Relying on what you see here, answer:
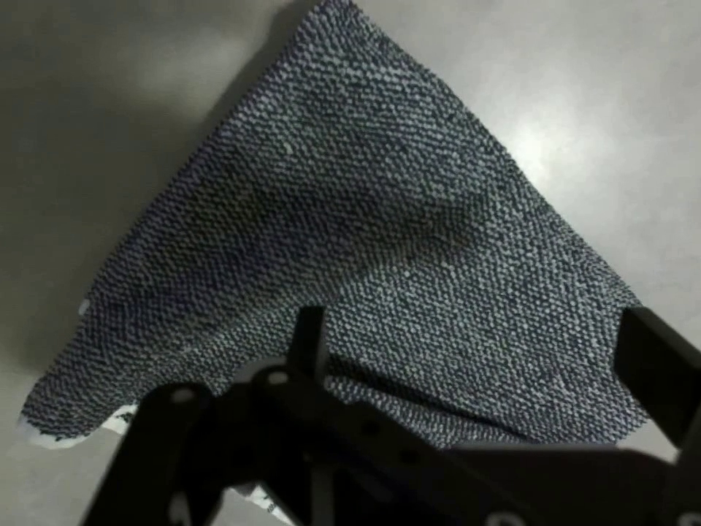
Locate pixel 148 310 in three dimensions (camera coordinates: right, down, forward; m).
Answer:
(-0.084, 0.020, 0.226)

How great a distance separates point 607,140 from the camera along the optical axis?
0.828 ft

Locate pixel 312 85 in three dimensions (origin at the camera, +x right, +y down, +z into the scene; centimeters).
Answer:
(-1.6, -7.5, 22.8)

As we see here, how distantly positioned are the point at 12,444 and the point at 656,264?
35.5cm

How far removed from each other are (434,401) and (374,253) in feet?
0.269

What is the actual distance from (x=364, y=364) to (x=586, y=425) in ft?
0.373

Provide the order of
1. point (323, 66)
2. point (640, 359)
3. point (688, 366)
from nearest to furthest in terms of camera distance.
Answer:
point (688, 366) → point (640, 359) → point (323, 66)

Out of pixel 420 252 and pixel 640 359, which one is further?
pixel 420 252

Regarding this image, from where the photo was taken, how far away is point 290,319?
245mm

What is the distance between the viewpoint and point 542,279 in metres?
0.240

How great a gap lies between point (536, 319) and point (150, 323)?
170 millimetres

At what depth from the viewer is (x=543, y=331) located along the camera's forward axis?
0.248 meters

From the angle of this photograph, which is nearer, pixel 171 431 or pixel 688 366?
pixel 171 431

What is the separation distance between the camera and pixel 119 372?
0.738ft

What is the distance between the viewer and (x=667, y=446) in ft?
1.043

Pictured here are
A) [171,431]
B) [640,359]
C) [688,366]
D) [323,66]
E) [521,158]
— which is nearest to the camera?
[171,431]

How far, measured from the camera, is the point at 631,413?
254 mm

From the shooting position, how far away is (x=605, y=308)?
0.798ft

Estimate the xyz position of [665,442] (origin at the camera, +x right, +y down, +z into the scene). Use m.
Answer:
(0.191, 0.109, 0.317)

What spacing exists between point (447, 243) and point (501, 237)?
0.024 metres

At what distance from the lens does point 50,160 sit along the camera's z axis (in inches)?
9.64

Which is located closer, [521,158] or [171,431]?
[171,431]

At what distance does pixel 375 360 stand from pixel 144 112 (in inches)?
6.03
